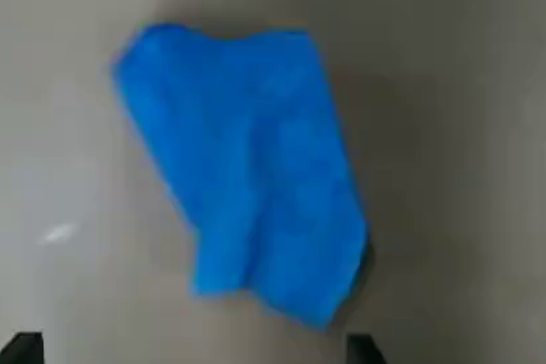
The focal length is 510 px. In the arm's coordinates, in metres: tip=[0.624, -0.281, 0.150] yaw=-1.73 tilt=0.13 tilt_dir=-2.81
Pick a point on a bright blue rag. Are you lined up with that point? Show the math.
Bright blue rag: at (236, 116)
Going straight down, the gripper lands at: (199, 208)
Gap right in the image ≈ 0.021 m
Gap up in the image ≈ 0.052 m
Image right, in the arm's axes = (cos(yaw), sin(yaw)) = (cos(-1.73), sin(-1.73)) = (-0.159, -0.987)
Image up, in the arm's axes = (-sin(yaw), cos(yaw)) = (0.987, -0.159)
Move = gap right · image right + gap up · image up = 0.021 · (-0.159, -0.987) + 0.052 · (0.987, -0.159) = (0.048, -0.029) m
Goal = tip + move = (0.624, -0.281) + (0.048, -0.029) = (0.672, -0.310) m
Length of the move = √(0.048² + (-0.029)²) = 0.056 m
Lined up (within 0.02 m)? 0.056 ≥ 0.02, so no
